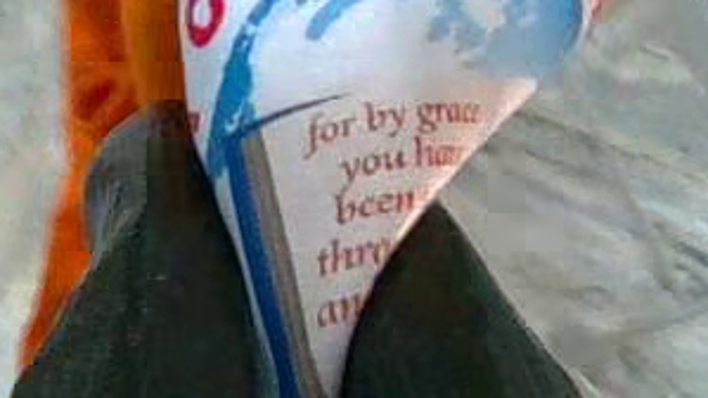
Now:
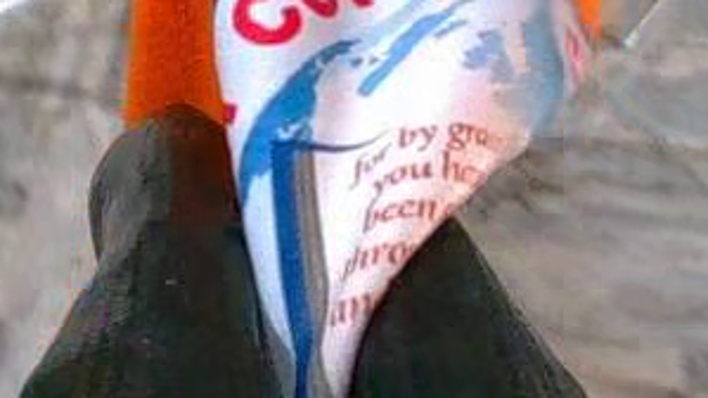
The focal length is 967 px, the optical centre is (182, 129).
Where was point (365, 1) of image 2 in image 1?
moved
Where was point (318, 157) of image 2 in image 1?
moved
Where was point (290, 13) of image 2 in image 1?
moved
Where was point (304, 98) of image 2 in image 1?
moved
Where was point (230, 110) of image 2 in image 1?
moved
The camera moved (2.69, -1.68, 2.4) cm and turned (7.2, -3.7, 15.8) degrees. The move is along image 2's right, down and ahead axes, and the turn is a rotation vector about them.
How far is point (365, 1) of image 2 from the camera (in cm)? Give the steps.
Match in image 1: it moved, so can't triangulate
Depth by eye ≈ 7.3 cm
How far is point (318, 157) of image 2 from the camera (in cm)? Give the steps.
Match in image 1: it moved, so can't triangulate
Depth by eye ≈ 6.6 cm
